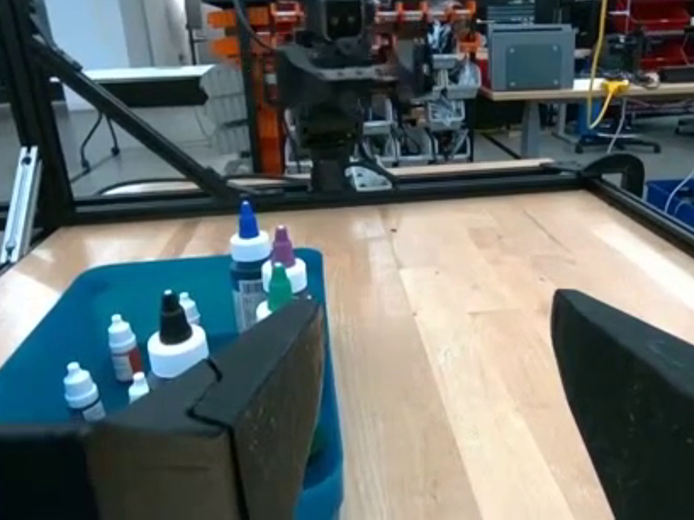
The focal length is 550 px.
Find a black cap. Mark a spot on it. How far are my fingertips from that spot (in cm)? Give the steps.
Where the fingertips would meet: pixel (439, 310), depth ≈ 10.9 cm
Black cap: pixel (175, 332), depth ≈ 26.2 cm
Forward = object depth − fingertip depth = 26.2 − 10.9 = 15.3 cm
Right of the fingertips ≈ -11.1 cm
Down from the fingertips ≈ 3.7 cm
Total distance = √(forward² + right² + down²) = √(15.3² + (-11.1)² + 3.7²) = 19.3 cm
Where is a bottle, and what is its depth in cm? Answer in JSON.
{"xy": [82, 391], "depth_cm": 33.0}
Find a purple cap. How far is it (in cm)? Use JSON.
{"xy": [280, 245], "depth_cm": 33.7}
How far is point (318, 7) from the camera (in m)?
0.579
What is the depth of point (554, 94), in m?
2.078
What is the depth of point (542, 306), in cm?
48.2
